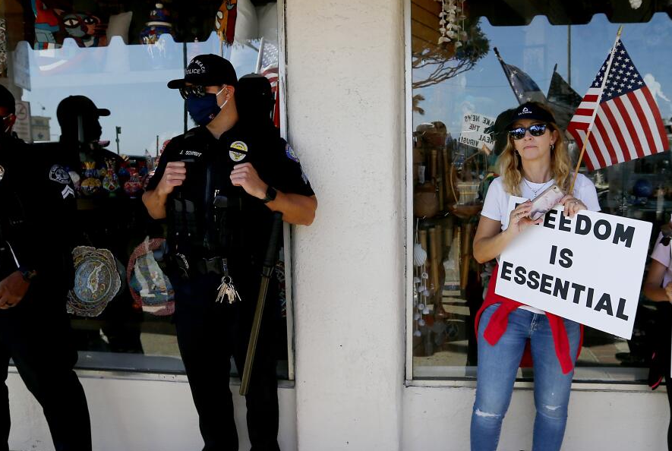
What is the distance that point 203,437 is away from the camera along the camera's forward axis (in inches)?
127

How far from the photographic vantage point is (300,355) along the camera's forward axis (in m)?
3.25

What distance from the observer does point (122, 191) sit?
13.7 ft

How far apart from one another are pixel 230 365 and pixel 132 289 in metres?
1.13

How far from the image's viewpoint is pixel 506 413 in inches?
128

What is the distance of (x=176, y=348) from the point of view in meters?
3.89

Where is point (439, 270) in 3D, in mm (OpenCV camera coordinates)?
(618, 270, 3584)

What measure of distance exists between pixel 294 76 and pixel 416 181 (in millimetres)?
868

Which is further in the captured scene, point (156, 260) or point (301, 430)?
point (156, 260)

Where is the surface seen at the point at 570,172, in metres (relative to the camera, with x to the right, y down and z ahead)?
(1.10, -0.25, 2.79)

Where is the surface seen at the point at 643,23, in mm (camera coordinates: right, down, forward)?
(1956, -1286, 3811)

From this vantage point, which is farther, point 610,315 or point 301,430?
point 301,430

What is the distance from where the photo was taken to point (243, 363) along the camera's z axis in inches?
120

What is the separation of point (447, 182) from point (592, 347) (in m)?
1.29

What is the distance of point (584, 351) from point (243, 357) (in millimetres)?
1950

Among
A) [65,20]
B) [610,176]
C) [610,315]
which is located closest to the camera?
[610,315]

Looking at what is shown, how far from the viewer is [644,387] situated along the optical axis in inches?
123

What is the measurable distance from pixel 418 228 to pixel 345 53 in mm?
1036

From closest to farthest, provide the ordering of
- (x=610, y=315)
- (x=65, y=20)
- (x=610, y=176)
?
(x=610, y=315)
(x=610, y=176)
(x=65, y=20)

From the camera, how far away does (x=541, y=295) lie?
105 inches

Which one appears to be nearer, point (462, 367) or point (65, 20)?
point (462, 367)

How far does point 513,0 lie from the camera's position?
3769 millimetres

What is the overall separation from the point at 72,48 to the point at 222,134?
2.02 meters
